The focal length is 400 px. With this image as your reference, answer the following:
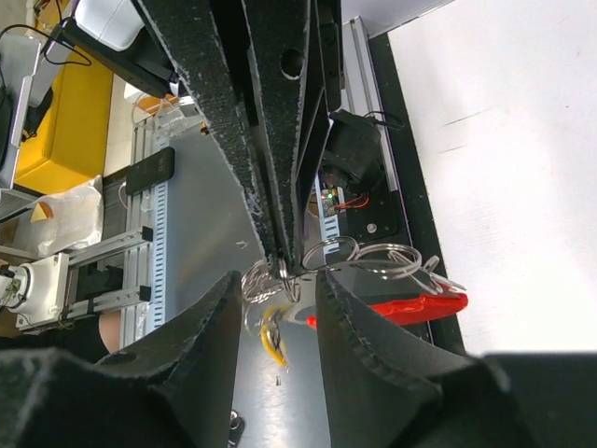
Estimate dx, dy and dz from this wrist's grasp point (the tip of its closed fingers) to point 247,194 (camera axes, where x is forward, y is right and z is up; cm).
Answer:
(0.2, -1.2, 3.0)

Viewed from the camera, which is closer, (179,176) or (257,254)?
(257,254)

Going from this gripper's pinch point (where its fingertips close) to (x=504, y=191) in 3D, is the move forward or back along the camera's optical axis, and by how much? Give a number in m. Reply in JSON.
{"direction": "forward", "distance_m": 0.371}

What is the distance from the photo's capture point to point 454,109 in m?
0.585

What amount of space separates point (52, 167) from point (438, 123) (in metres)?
2.158

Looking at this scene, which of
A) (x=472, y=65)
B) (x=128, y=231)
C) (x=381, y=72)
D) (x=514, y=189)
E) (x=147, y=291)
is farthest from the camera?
(x=128, y=231)

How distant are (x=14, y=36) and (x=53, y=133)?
1925 mm

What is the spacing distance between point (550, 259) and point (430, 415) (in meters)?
0.512

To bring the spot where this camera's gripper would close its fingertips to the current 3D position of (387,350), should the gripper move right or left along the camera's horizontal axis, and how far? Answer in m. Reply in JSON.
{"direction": "right", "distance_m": 0.024}

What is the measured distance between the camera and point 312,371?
0.572 m

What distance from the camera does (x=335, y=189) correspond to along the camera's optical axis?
2.102 ft

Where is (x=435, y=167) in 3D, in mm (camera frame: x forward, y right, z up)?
(573, 191, 79)

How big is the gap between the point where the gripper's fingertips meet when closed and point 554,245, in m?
0.447

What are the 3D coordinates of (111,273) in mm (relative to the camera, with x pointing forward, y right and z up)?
(847, -404, -106)

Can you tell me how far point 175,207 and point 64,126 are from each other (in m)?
1.758

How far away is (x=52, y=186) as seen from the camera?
2.288 m

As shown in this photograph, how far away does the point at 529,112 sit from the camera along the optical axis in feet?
1.752

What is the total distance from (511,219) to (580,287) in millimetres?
104

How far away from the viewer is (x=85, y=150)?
7.334ft

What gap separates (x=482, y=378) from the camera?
0.033m

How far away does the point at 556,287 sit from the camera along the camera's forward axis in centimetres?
46.4

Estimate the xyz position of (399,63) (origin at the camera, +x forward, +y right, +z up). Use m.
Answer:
(0.652, 0.161, 0.258)

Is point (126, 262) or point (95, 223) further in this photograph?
point (95, 223)

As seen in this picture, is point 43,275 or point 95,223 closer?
point 43,275

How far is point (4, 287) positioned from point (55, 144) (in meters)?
1.531

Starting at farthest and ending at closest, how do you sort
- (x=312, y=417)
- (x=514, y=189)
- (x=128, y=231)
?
(x=128, y=231) > (x=312, y=417) > (x=514, y=189)

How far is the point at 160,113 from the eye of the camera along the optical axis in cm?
92.7
